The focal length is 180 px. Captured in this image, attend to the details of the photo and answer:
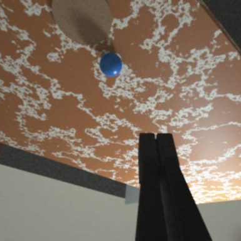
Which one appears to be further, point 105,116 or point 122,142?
point 122,142

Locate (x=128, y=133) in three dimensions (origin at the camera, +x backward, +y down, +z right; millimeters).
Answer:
(-530, 38, 23)

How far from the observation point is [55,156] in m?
0.732

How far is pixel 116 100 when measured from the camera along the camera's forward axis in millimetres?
416

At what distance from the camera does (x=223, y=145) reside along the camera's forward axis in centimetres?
52.9

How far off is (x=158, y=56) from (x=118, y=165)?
535mm

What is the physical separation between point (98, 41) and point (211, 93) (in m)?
0.247

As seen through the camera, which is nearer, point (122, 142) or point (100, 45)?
point (100, 45)

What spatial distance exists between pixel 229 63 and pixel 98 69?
0.236 meters

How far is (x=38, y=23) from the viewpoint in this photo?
0.286 metres

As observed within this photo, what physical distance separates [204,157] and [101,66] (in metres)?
0.497

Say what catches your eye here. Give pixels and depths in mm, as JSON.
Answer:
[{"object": "coaster", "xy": [83, 19], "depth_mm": 269}, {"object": "ball", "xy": [110, 64], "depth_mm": 292}]

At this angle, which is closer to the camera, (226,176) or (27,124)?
(27,124)

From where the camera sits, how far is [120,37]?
0.289 meters

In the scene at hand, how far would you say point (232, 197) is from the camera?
965mm

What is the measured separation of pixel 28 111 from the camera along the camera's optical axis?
49.0cm

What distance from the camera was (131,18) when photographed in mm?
263

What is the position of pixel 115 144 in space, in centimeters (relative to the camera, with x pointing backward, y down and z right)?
(-59.7, 8.1, -1.8)
